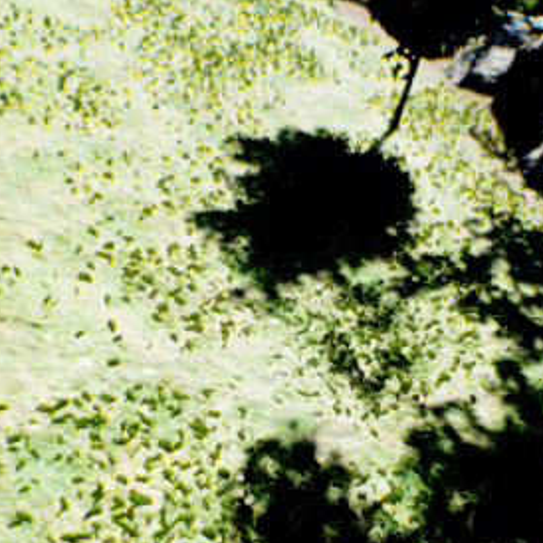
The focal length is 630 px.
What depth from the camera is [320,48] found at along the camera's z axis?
45.2 feet

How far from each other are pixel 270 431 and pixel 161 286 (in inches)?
67.4

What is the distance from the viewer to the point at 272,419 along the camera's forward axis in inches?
199

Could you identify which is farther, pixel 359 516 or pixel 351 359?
pixel 351 359

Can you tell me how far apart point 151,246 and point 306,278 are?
64.5 inches

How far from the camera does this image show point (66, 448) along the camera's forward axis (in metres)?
4.12

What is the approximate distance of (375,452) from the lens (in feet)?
16.5

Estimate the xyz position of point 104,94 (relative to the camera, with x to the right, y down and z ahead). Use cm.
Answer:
(-222, -232, 921)

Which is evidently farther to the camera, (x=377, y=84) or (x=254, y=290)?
(x=377, y=84)

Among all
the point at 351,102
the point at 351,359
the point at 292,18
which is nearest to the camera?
the point at 351,359

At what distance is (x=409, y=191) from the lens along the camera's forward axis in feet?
30.2

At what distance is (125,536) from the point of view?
12.1 ft

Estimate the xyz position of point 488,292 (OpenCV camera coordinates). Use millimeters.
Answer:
(2616, 271, 7466)

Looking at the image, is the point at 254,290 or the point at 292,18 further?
the point at 292,18

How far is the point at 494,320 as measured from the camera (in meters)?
7.03

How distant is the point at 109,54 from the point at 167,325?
6.64 meters

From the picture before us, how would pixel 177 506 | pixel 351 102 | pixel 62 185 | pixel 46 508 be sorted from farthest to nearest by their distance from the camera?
pixel 351 102, pixel 62 185, pixel 177 506, pixel 46 508

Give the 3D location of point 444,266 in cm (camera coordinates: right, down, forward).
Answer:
(214, -3, 771)

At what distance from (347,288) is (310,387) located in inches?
67.8

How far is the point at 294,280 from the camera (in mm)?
6797

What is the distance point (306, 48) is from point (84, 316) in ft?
32.2

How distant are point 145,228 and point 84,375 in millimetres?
2332

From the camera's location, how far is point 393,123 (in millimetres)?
11030
